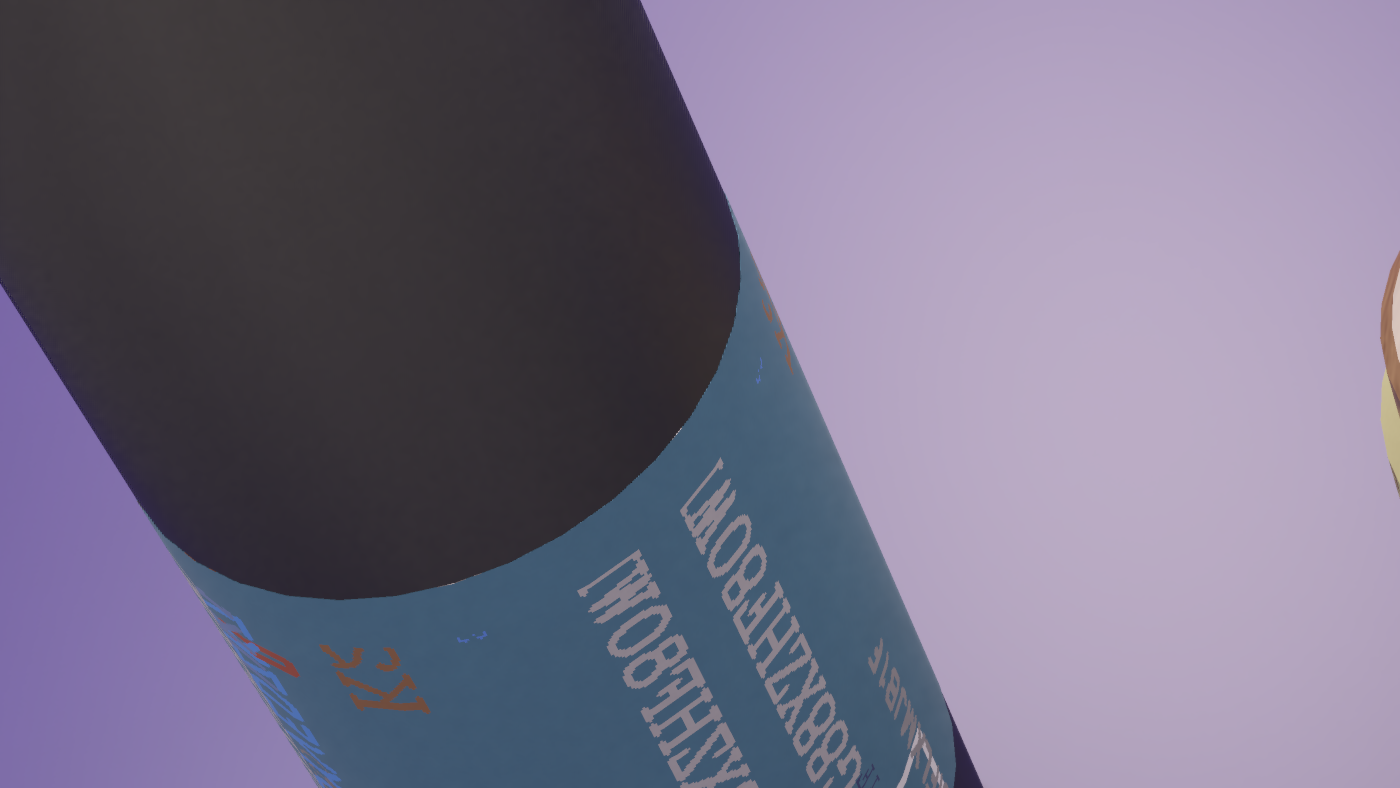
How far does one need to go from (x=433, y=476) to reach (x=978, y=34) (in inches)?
11.46

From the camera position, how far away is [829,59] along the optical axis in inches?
32.83

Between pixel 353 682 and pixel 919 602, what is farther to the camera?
pixel 919 602

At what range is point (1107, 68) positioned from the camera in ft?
2.665

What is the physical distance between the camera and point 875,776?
64.5cm

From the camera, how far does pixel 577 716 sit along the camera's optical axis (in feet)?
1.961

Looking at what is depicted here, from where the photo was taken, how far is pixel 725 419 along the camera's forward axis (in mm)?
587

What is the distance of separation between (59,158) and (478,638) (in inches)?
3.80

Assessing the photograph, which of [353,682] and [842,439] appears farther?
[842,439]

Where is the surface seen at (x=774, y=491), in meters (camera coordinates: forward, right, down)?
(0.603, 0.010, 0.013)

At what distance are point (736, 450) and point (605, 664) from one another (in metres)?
0.033

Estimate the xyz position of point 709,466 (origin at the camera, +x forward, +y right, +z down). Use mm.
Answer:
(586, 1, 9)

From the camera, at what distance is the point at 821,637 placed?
623 mm

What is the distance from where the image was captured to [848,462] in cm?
77.2

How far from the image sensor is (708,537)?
0.592 metres

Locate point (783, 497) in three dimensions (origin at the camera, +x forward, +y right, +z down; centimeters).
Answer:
(60.6, 1.1, 1.4)

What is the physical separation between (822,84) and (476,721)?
0.853 feet

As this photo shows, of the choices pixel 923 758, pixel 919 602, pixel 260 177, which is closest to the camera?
pixel 260 177

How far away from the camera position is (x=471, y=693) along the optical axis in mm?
591

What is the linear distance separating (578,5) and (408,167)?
0.032 m

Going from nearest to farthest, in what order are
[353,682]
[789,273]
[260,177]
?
[260,177], [353,682], [789,273]

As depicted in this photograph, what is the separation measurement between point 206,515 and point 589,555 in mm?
49
